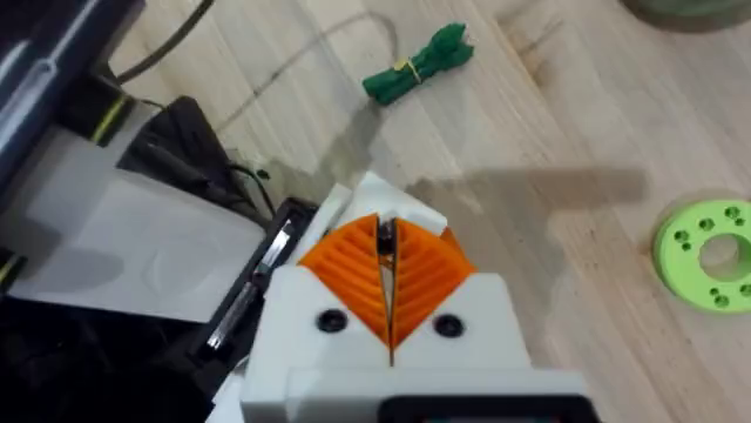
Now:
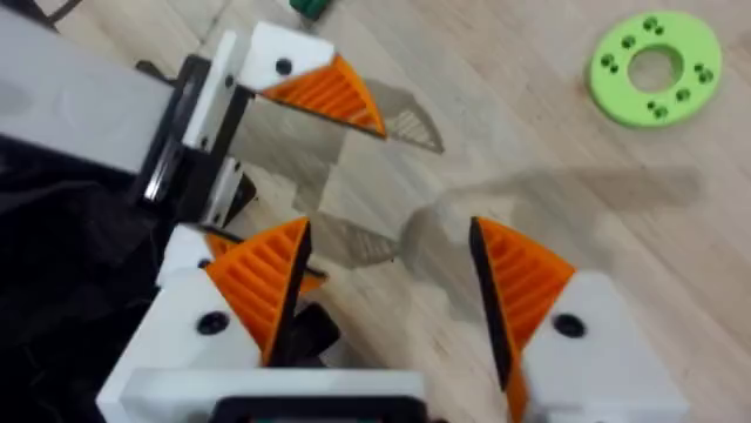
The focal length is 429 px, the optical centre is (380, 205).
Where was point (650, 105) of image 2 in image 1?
[714, 290]
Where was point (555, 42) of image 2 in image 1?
[629, 198]
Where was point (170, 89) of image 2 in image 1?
[263, 235]
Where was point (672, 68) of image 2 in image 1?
[739, 256]
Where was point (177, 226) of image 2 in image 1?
[234, 368]
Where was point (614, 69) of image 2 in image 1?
[686, 247]
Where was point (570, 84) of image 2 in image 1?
[635, 242]
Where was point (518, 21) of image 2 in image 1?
[596, 167]
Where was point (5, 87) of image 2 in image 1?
[102, 256]
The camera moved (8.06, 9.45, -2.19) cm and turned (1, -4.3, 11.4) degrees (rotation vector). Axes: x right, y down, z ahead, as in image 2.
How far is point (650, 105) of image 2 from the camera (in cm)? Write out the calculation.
Match in image 1: (714, 290)
Lens distortion: small
Without the rotation = (714, 290) rotated by (-1, 4.3, -11.4) degrees = (782, 228)
Parallax in x = 782 - 650 = 132 px
Pixels from centre = 782 - 380 = 402 px
Depth = (focal length * move right - pixels from centre * move ahead) / parallax = (429 * 8.06 - 402 * (-2.19)) / 132 = (3457.74 - (-880.38)) / 132 = 4338.12 / 132 = 32.9 cm
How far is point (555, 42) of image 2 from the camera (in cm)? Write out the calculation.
Match in image 1: (629, 198)
Lens distortion: small
Without the rotation = (629, 198) rotated by (-1, 4.3, -11.4) degrees = (668, 151)
Parallax in x = 668 - 555 = 113 px
Pixels from centre = 668 - 380 = 288 px
Depth = (focal length * move right - pixels from centre * move ahead) / parallax = (429 * 8.06 - 288 * (-2.19)) / 113 = (3457.74 - (-630.72)) / 113 = 4088.46 / 113 = 36.2 cm
